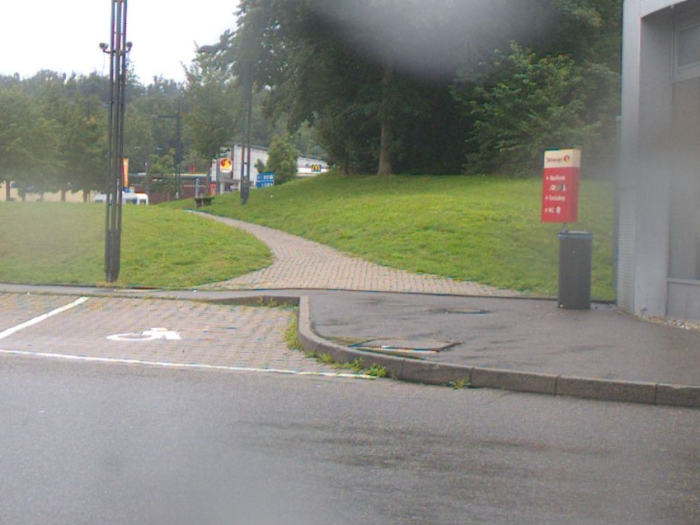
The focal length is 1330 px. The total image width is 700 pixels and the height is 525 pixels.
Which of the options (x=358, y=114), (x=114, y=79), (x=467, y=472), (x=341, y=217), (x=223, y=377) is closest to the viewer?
(x=467, y=472)

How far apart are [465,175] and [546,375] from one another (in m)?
32.8

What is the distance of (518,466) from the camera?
8.01 m

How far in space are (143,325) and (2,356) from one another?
3.36m

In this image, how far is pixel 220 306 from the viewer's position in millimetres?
19011

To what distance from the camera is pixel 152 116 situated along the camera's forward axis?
244 ft

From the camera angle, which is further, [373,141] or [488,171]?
[373,141]

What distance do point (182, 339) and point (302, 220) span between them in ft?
71.3

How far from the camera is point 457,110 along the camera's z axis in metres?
48.4

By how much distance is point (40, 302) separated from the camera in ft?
65.7

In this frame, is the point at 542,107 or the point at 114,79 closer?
the point at 114,79

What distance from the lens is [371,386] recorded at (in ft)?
36.8

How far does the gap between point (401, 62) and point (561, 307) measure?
30594 millimetres

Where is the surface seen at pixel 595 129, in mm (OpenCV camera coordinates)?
(7692, -3985, 42546)

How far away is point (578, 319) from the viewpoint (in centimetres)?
1603

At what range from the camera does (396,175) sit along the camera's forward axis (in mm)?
46087

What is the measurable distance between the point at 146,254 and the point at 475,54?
2104 centimetres

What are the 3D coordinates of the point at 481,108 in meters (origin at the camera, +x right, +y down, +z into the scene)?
(4.10, -4.63, 42.19)

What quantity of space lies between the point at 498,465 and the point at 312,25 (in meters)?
37.9

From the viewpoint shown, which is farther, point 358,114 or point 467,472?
point 358,114

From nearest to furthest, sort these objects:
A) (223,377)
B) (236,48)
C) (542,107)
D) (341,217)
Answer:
(223,377), (341,217), (542,107), (236,48)

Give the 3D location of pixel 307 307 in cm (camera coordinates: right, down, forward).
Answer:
(-55, 56, 1719)

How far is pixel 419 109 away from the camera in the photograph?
45.8 meters
